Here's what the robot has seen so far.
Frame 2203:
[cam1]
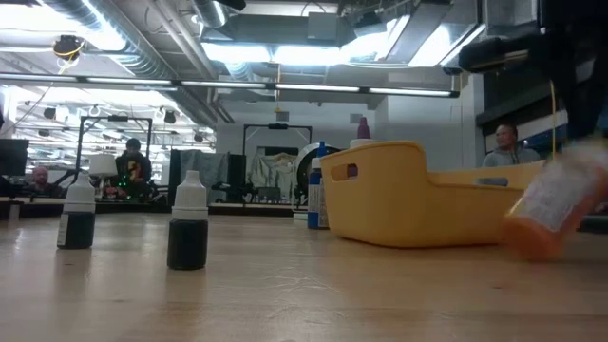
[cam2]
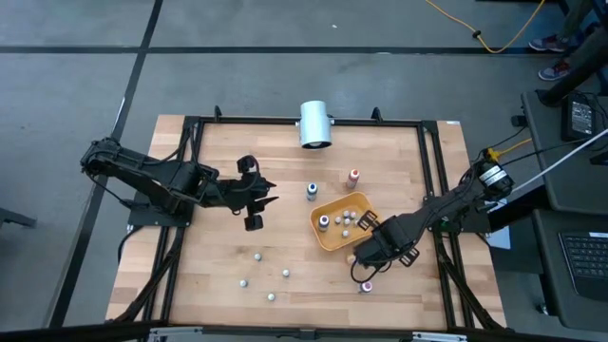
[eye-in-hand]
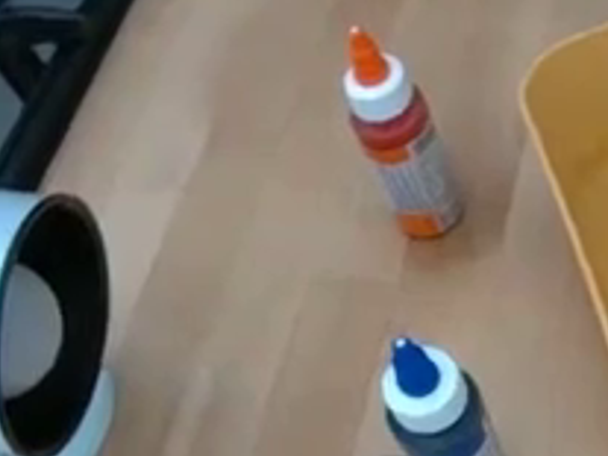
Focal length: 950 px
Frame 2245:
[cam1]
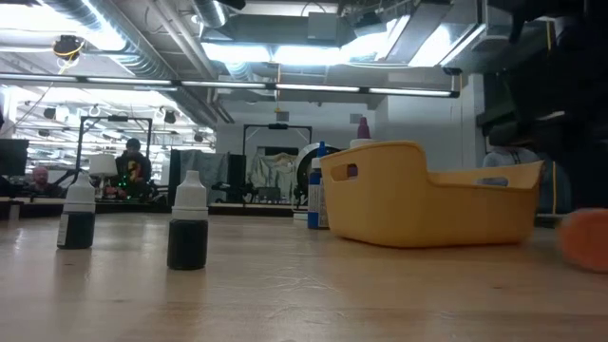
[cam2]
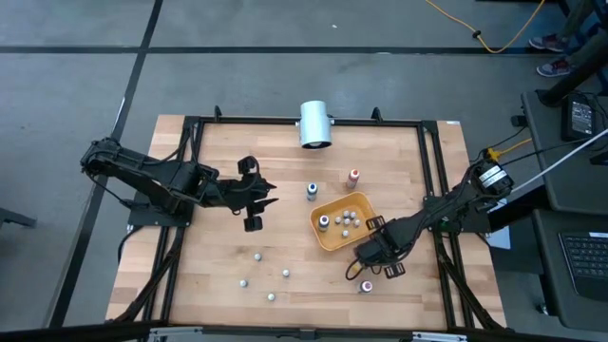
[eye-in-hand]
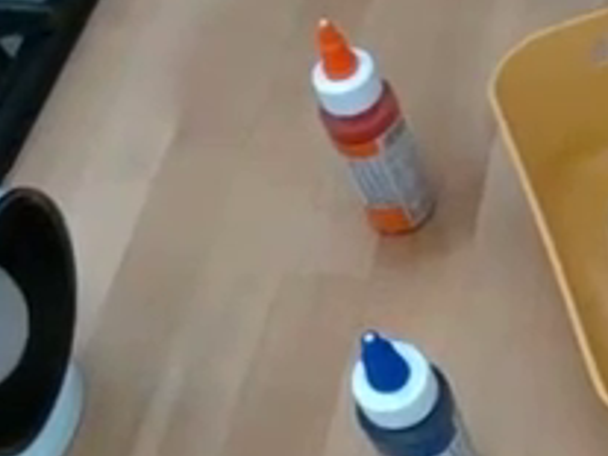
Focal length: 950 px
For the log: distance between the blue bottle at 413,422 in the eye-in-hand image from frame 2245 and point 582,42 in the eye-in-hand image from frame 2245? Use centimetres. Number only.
18.9
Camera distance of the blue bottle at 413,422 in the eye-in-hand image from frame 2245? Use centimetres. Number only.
31.8
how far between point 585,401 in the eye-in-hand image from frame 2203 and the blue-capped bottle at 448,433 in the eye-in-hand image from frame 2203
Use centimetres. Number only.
10.2
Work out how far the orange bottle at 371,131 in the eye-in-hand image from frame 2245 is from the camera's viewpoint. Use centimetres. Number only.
42.4
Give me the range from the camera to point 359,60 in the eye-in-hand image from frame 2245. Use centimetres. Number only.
41.7
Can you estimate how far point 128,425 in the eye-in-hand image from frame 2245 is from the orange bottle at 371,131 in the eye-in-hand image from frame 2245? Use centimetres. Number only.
18.0
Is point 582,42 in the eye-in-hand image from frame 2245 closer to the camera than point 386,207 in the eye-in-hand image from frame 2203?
Yes.
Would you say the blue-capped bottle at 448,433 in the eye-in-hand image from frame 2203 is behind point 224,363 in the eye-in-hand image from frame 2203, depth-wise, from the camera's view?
No.
